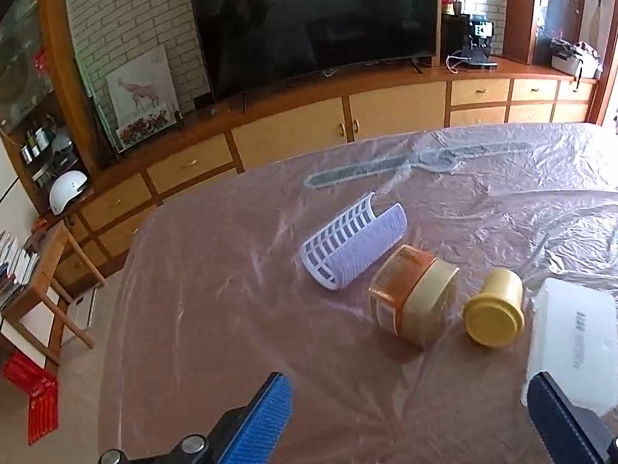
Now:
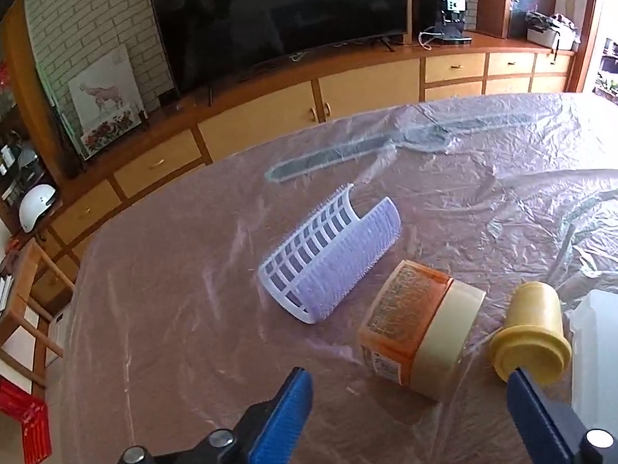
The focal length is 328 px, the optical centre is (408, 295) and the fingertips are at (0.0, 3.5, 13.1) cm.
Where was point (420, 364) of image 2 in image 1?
[408, 316]
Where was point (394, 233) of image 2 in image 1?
[401, 230]
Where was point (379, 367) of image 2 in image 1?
[382, 320]
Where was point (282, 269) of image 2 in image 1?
[317, 250]
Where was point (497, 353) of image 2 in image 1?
[467, 314]
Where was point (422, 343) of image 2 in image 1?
[408, 300]
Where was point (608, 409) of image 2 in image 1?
[551, 363]
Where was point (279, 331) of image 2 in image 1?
[310, 295]
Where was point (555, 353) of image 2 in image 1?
[509, 316]
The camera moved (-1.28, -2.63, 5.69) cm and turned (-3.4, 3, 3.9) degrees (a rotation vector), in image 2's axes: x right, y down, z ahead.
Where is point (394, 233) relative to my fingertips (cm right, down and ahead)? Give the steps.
In image 1: (401, 230)
Lens distortion: small
Without the rotation = (401, 230) rotated by (3.4, -3, -3.9) degrees = (378, 211)
Parallax in y = 211 - 233 = -22 px
Pixels from centre = 211 - 295 = -84 px
Depth = (focal length * move down - pixels from centre * move ahead) / parallax = (328 * (-2.63) - (-84) * 5.69) / (-22) = (-862.64 - (-477.96)) / (-22) = -384.68 / (-22) = 17.5 cm
Right of the camera = (x - centre x) * depth / focal length = (394 - 408) * 17.5 / 328 = -0.7 cm
Down from the camera = (y - centre y) * depth / focal length = (233 - 295) * 17.5 / 328 = -3.3 cm
Offset = (right, down, depth) - fingertips = (-0.7, -3.3, 17.5) - (0.0, 3.5, 13.1) = (-0.7, -6.8, 4.4) cm
Is that point where the fingertips would close? no
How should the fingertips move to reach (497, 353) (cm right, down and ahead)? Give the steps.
In image 1: (467, 314)
Lens distortion: small
Without the rotation = (467, 314) rotated by (3.4, -3, -3.9) degrees = (450, 291)
Parallax in y = 291 - 353 = -62 px
Pixels from centre = 291 - 295 = -4 px
Depth = (focal length * move down - pixels from centre * move ahead) / parallax = (328 * (-2.63) - (-4) * 5.69) / (-62) = (-862.64 - (-22.76)) / (-62) = -839.88 / (-62) = 13.5 cm
Right of the camera ≈ 3.8 cm
Down from the camera ≈ 2.5 cm
Offset = (right, down, depth) - fingertips = (3.8, 2.5, 13.5) - (0.0, 3.5, 13.1) = (3.8, -1.0, 0.4) cm
Is that point where the fingertips would close? maybe
